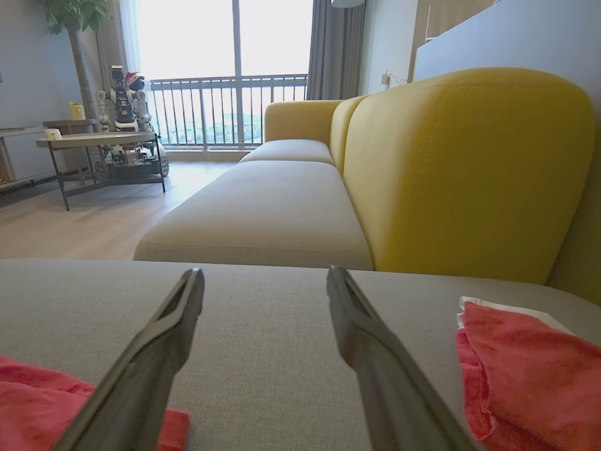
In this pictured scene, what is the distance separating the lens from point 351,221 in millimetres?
840

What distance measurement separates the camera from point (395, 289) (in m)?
0.455

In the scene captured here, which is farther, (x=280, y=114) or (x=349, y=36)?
(x=349, y=36)

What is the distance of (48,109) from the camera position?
2.711 meters

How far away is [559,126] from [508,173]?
0.098m

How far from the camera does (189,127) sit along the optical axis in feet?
13.255

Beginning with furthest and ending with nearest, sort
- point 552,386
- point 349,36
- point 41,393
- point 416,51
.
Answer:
point 349,36, point 416,51, point 552,386, point 41,393

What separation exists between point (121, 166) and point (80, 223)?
1231mm

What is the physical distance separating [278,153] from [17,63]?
2.487m

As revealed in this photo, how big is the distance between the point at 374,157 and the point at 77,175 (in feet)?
10.034

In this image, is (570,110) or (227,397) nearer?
(227,397)

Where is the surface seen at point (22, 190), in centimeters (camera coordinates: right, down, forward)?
(-244.1, -32.1, 244.5)

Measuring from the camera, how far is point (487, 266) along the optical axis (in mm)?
630

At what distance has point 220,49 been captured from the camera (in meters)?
3.755

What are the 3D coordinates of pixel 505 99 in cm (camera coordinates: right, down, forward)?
(33.2, -20.3, 55.6)

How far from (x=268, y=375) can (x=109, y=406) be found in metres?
0.247

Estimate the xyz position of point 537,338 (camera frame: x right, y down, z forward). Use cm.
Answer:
(21.2, 10.2, 29.2)

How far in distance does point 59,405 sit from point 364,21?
3.965m

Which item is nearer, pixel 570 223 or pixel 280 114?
pixel 570 223

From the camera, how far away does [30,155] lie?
2.243m

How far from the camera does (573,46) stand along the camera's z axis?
25.08 inches

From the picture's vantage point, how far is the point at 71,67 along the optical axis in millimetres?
3002

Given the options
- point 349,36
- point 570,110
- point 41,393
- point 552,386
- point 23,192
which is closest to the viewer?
point 41,393
